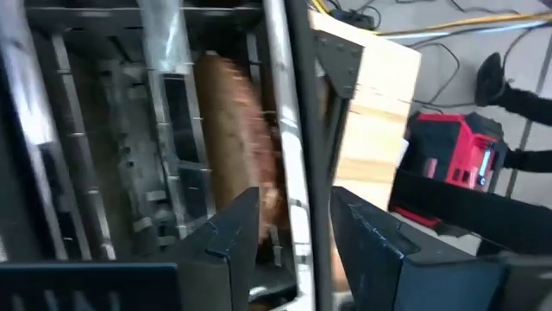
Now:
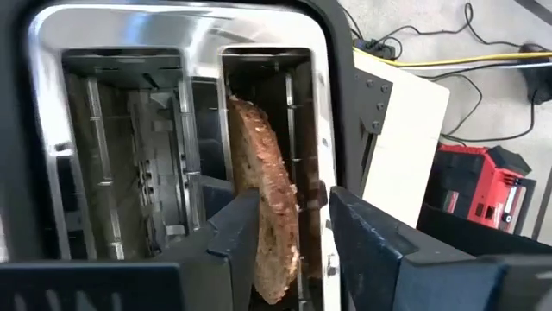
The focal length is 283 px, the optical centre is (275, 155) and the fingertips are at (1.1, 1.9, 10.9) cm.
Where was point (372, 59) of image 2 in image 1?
[345, 25]
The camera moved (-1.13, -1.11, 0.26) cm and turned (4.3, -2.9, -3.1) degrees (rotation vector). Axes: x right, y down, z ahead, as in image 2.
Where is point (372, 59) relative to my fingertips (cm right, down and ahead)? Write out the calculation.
Same point in image 1: (345, 25)
Lens distortion: small
Without the rotation = (345, 25) rotated by (-4.3, 2.9, 3.1) degrees = (364, 53)
Shift in x = 364 − 372 = -8 px, too small to triangulate
Depth by eye ≈ 32.2 cm
Right of the camera ≈ 11.1 cm
Down from the camera ≈ -11.1 cm
Offset = (right, down, depth) − fingertips = (11.1, -11.1, 32.2) − (1.1, 1.9, 10.9) = (10.0, -13.0, 21.3) cm
Between the fingers? no
